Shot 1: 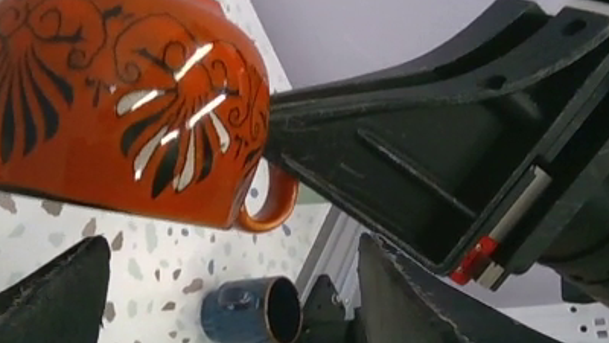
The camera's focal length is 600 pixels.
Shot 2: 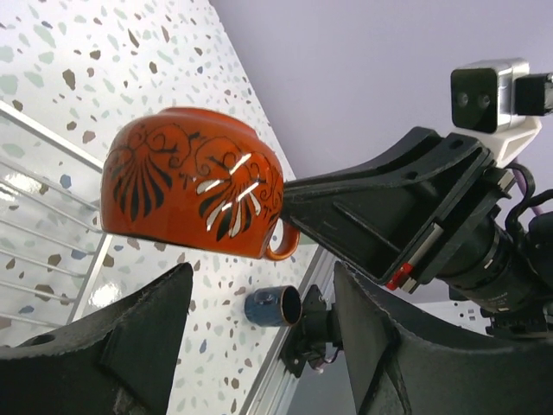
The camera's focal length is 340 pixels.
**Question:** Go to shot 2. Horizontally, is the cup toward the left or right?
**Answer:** left

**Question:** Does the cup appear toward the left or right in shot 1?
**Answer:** left

